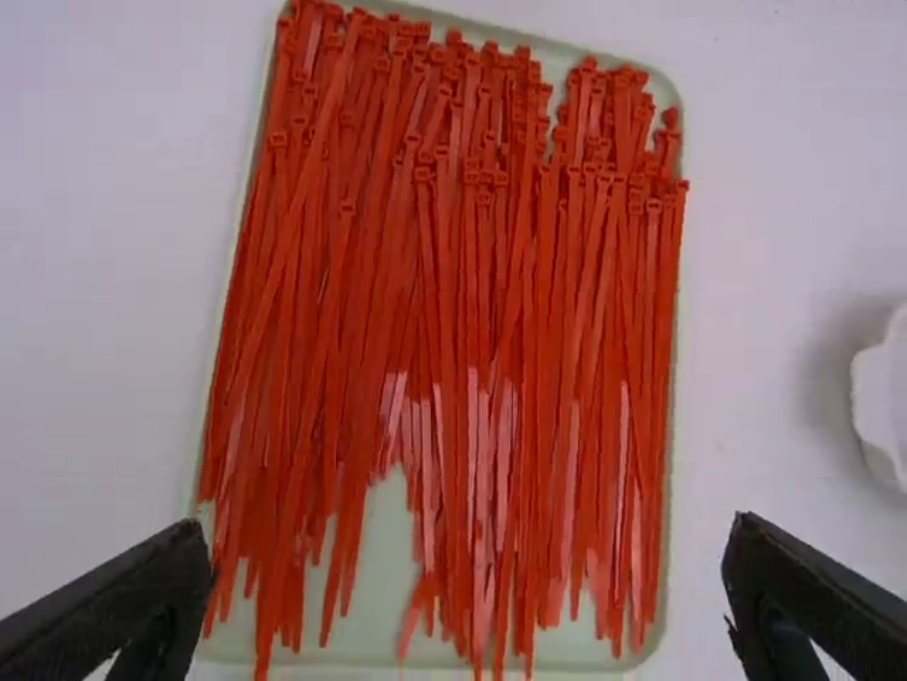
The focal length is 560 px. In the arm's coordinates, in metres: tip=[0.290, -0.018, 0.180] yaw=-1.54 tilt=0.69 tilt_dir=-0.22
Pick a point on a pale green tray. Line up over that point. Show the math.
Pale green tray: at (370, 539)
Where the gripper would land: (389, 489)
Gap right in the picture ≈ -0.010 m
Gap up in the picture ≈ -0.027 m
Picture right, in the arm's axes = (cos(yaw), sin(yaw)) = (cos(-1.54), sin(-1.54)) = (0.031, -1.000)
Picture up, in the arm's axes = (-sin(yaw), cos(yaw)) = (1.000, 0.031)
Move = gap right · picture right + gap up · picture up = -0.010 · (0.031, -1.000) + (-0.027) · (1.000, 0.031) = (-0.027, 0.009) m
Goal = tip + move = (0.290, -0.018) + (-0.027, 0.009) = (0.263, -0.009) m
Distance to move = √((-0.027)² + 0.009²) = 0.028 m
Lined up before the move (within 0.02 m)? 0.028 ≥ 0.02, so no
